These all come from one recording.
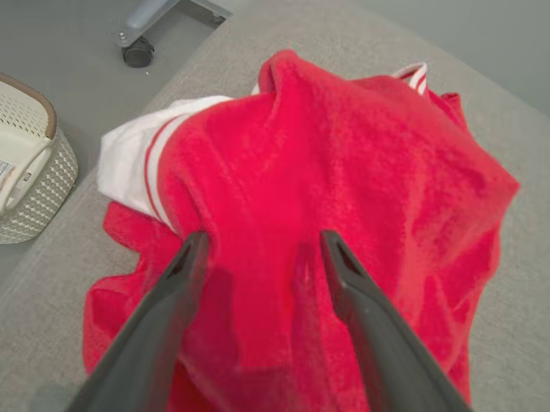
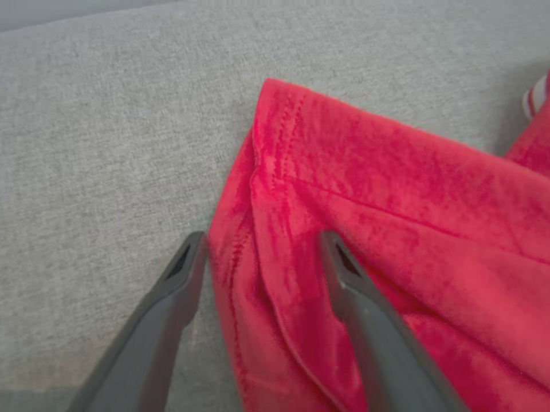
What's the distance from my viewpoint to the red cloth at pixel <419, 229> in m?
0.101
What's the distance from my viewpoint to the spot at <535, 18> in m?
0.189
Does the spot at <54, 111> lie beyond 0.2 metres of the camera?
no
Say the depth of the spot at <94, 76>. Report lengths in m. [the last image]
0.116
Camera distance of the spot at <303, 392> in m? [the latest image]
0.087
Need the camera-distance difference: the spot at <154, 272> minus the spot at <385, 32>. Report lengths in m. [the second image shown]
-0.059
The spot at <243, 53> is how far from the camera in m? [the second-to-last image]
0.217
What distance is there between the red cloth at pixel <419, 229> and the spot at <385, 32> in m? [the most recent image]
0.116
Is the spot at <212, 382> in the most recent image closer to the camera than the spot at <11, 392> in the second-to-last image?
yes
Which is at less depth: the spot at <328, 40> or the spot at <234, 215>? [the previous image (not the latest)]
spot at <234, 215>
